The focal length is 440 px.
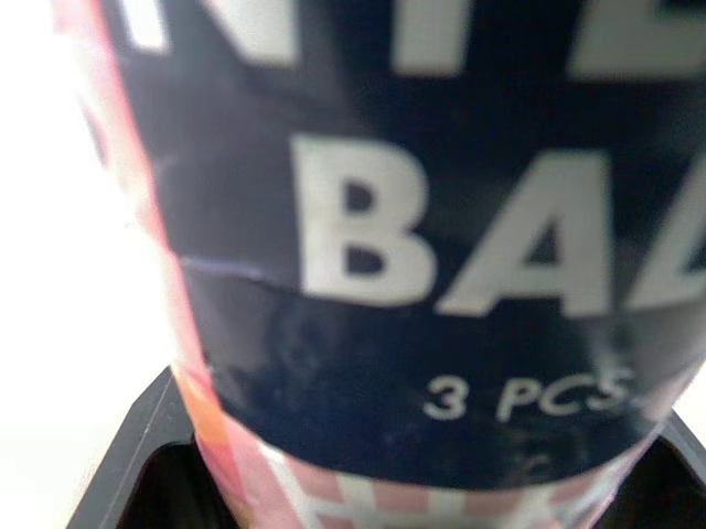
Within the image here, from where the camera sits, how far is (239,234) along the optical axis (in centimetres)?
4.3

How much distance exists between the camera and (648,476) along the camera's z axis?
0.205 ft

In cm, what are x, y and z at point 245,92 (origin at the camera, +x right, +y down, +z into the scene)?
(-0.9, -1.4, 3.6)

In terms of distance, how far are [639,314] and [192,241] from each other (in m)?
0.047

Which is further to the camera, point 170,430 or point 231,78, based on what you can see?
point 170,430

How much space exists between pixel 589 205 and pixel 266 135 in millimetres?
29

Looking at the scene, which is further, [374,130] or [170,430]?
[170,430]

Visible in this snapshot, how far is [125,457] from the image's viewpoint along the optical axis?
5.7cm

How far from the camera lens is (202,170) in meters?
0.041

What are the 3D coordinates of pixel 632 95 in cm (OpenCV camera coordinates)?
(2.2, -1.3, 3.4)

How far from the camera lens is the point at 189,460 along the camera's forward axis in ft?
0.199

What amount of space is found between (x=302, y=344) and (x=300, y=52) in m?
0.029

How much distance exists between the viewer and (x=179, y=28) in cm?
3.5

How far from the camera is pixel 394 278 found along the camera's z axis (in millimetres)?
43

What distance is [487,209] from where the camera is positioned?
39 millimetres
